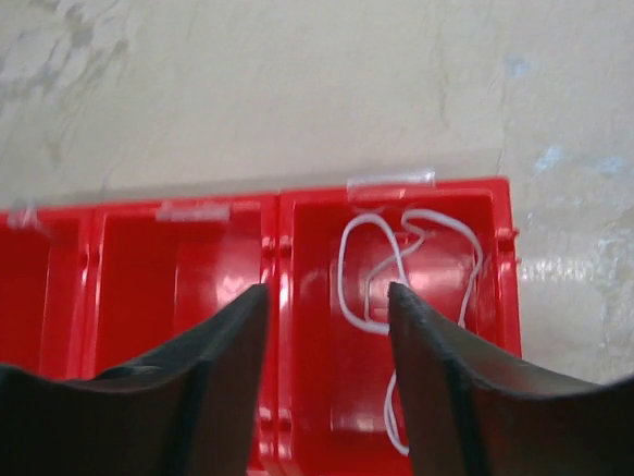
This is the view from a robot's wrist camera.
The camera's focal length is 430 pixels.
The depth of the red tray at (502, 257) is 20cm.
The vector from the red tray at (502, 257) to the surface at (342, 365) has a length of 14cm.
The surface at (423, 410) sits 9cm from the camera.
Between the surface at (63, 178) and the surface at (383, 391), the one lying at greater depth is the surface at (63, 178).
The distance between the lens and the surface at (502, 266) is 20cm.
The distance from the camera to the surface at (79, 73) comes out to 39cm.
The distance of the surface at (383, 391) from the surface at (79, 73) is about 38cm.
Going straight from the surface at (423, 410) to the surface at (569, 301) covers 22cm.
